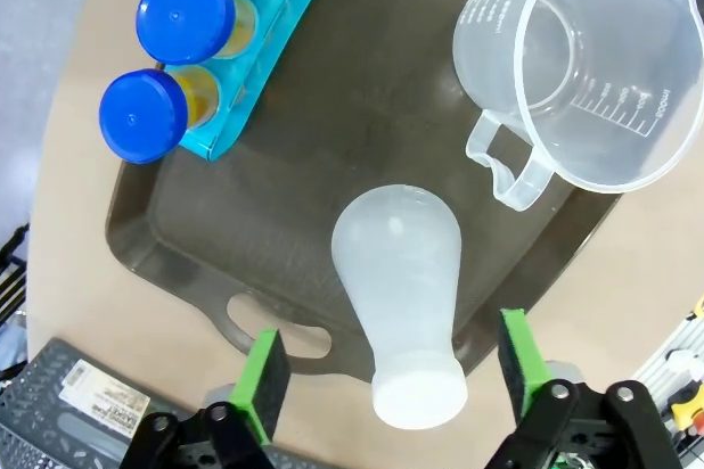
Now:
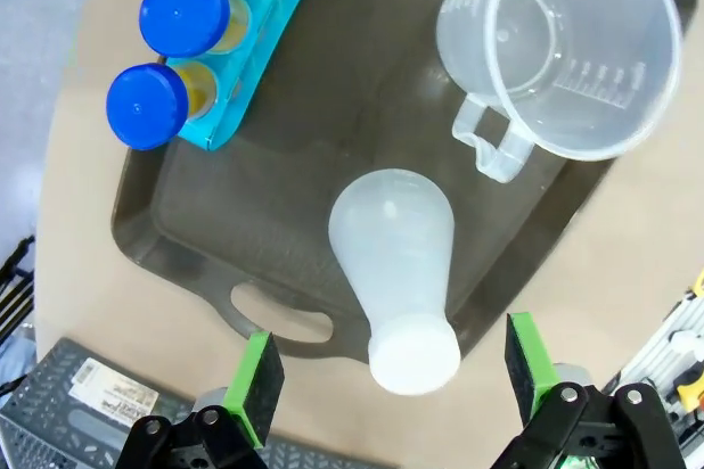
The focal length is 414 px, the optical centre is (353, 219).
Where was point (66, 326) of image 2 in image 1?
[58, 326]
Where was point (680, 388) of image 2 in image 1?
[674, 406]
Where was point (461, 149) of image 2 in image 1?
[473, 167]
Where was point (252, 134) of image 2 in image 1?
[255, 142]
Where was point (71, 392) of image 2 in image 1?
[61, 394]
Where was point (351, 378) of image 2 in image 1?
[348, 393]
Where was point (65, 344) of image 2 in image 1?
[56, 344]
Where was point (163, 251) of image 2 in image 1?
[159, 258]
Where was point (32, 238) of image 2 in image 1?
[27, 227]
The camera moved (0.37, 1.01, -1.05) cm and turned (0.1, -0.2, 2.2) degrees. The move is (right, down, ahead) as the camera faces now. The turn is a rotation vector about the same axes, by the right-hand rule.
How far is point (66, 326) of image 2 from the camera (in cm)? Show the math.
In image 1: (58, 326)
Lens distortion: too large to triangulate
Estimated depth ≈ 34.3 cm
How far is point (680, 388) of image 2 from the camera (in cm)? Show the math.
In image 1: (674, 406)
Lens distortion: too large to triangulate
Estimated depth ≈ 55.5 cm
